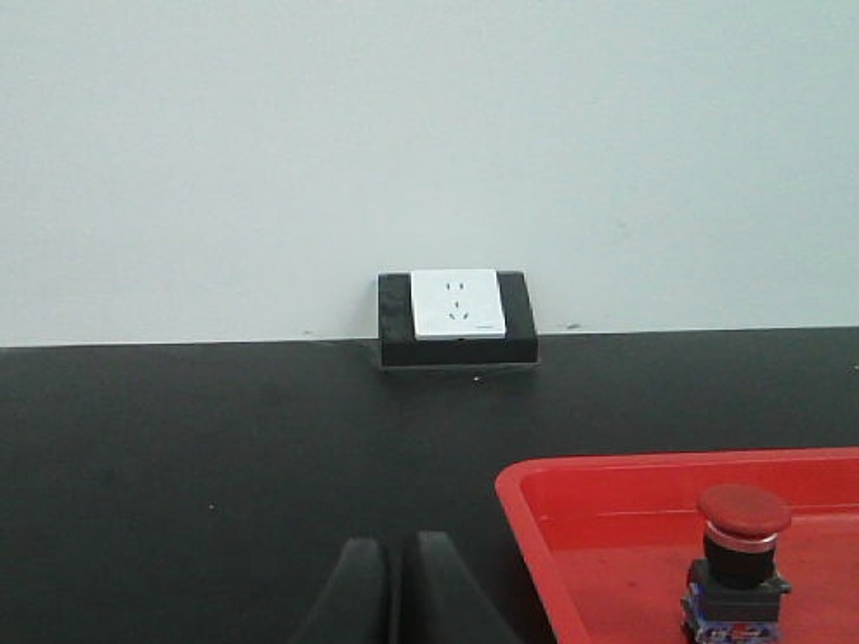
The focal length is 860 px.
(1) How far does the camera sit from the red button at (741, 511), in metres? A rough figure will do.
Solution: About 0.37m.
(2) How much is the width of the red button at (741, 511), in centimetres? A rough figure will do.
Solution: About 4cm.
